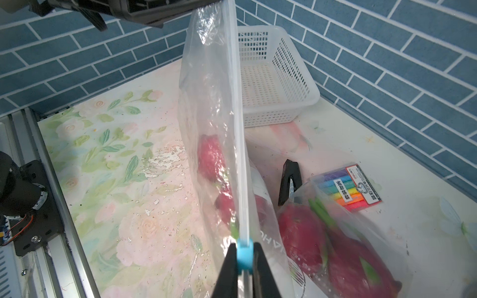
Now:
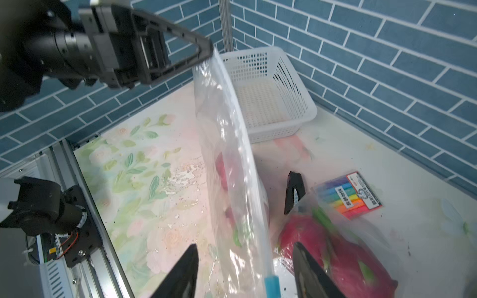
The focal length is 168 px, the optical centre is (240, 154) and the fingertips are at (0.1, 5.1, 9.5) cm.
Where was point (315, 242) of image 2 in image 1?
[313, 236]
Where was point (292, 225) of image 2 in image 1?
[288, 216]
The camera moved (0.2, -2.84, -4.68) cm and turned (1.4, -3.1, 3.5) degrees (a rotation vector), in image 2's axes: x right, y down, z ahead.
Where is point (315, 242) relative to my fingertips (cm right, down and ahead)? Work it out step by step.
Same point in image 1: (313, 236)
Lens distortion: small
With the camera's turn undone = (313, 236) rotated by (-1.4, 3.1, -3.5) degrees = (330, 238)
Disparity in x = 330 − 315 = 15 px
Pixels from centre = 330 − 240 = 90 px
Depth = (focal length × move right − pixels from centre × move ahead) ÷ disparity = (168 × 0.2 − 90 × (-4.68)) ÷ 15 = (33.6 − (-421.2)) ÷ 15 = 454.8 ÷ 15 = 30.3 cm
Right of the camera ≈ 13.6 cm
Down from the camera ≈ 14.8 cm
Offset = (right, down, depth) − fingertips = (13.6, 14.8, 30.3) − (0.1, 5.1, 9.5) = (13.5, 9.7, 20.8) cm
If I closed now, would that point be between the fingertips? no
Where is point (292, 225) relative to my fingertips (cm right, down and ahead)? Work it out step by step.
Same point in image 1: (288, 216)
Lens distortion: small
With the camera's turn undone = (288, 216) rotated by (-1.4, 3.1, -3.5) degrees = (302, 218)
Disparity in x = 302 − 292 = 10 px
Pixels from centre = 302 − 240 = 62 px
Depth = (focal length × move right − pixels from centre × move ahead) ÷ disparity = (168 × 0.2 − 62 × (-4.68)) ÷ 10 = (33.6 − (-290.16)) ÷ 10 = 323.76 ÷ 10 = 32.4 cm
Right of the camera ≈ 10.0 cm
Down from the camera ≈ 12.8 cm
Offset = (right, down, depth) − fingertips = (10.0, 12.8, 32.4) − (0.1, 5.1, 9.5) = (9.9, 7.7, 22.9) cm
If I closed now, would that point be between the fingertips? no
